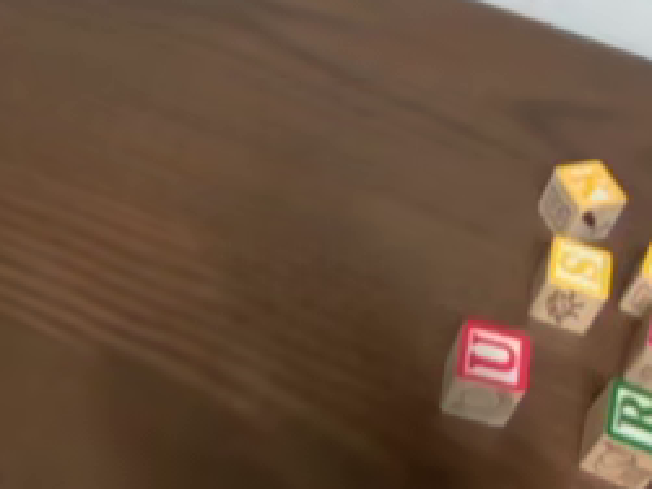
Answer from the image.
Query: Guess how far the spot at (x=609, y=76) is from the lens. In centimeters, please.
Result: Roughly 54.1 centimeters
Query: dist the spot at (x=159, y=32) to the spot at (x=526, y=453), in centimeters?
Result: Roughly 31.9 centimeters
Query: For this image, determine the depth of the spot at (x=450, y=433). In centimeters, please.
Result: Roughly 36.3 centimeters
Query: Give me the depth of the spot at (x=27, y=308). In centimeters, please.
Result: Roughly 37.5 centimeters
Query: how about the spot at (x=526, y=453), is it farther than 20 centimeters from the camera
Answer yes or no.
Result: Yes
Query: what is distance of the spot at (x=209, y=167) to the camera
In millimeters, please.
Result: Roughly 442 millimeters
